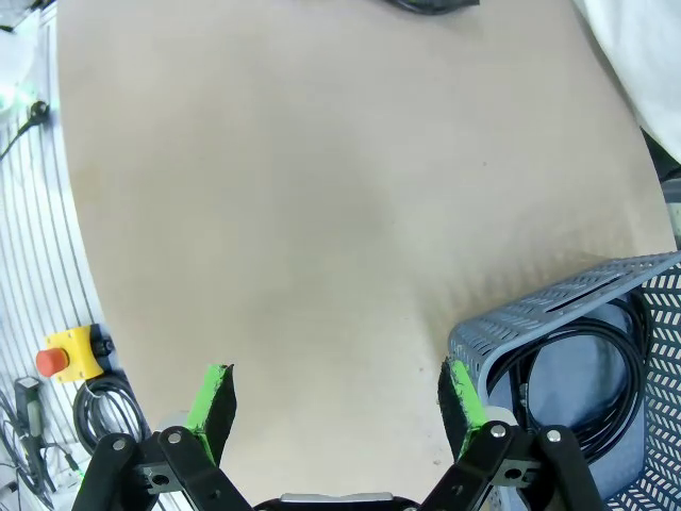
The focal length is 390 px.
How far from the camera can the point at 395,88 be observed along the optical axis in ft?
1.046

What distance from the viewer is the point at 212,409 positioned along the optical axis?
0.117 meters

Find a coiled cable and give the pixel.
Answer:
[601, 363]

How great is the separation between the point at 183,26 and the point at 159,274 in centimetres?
25.9

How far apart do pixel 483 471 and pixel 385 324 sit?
9.58 inches

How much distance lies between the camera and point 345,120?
322 millimetres

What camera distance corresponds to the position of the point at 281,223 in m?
0.326

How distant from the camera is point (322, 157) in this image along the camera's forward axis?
1.062ft

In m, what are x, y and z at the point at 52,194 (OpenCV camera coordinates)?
(-0.459, -0.112, 0.489)

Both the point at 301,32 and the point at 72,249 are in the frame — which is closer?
the point at 301,32

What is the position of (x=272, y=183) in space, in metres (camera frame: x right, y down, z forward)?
(-0.058, -0.070, 0.326)

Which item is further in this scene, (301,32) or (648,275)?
(301,32)

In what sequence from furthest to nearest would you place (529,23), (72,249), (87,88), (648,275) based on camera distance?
(72,249) → (87,88) → (529,23) → (648,275)

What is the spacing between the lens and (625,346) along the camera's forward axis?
0.277 m

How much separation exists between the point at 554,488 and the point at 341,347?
25.7 cm

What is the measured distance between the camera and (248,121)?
1.070 ft

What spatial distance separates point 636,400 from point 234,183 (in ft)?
1.419

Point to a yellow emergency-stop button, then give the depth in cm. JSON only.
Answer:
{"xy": [64, 359], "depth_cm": 42.5}

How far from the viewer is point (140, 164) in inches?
13.08
